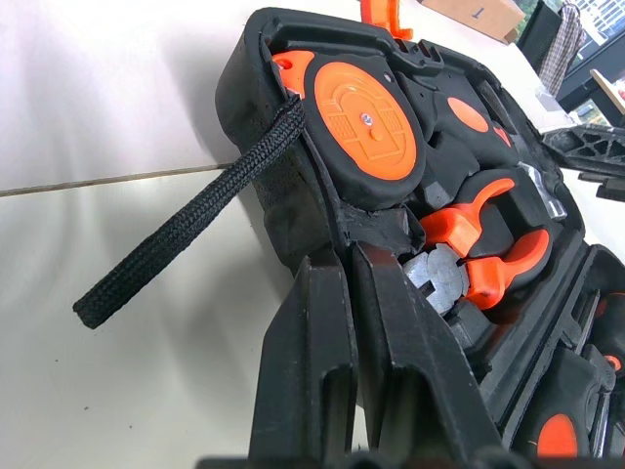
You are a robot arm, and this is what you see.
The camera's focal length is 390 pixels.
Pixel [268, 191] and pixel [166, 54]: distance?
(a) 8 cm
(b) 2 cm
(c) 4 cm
a
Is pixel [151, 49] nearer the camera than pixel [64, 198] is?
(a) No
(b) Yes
a
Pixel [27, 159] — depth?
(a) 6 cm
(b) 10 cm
b
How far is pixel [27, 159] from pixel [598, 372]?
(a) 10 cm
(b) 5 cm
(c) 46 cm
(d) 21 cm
d
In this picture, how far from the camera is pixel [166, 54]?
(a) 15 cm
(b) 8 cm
a
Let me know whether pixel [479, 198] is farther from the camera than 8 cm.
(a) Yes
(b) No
a
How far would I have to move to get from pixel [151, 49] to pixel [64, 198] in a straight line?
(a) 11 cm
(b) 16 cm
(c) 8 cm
c
